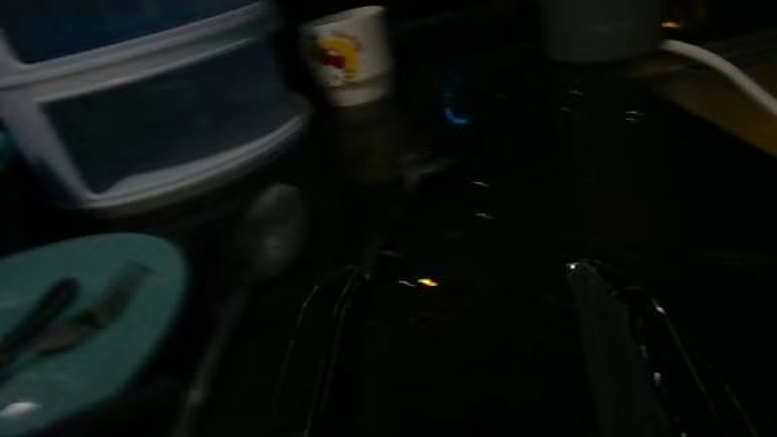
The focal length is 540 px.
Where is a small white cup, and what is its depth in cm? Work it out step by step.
Location: (346, 46)
Edges: (310, 65), (389, 51)
Size in pixels = sqrt((389 - 310)^2 + (65 - 51)^2) = 80 px
Physical size: about 7.9 cm
Depth = focal length * physical size / size in pixels = 540 * 7.9 / 80 = 53.3 cm
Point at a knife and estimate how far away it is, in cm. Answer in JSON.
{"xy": [64, 336], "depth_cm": 26.6}
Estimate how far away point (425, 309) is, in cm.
23.5
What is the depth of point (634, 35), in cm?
48.1
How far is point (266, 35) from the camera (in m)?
0.445
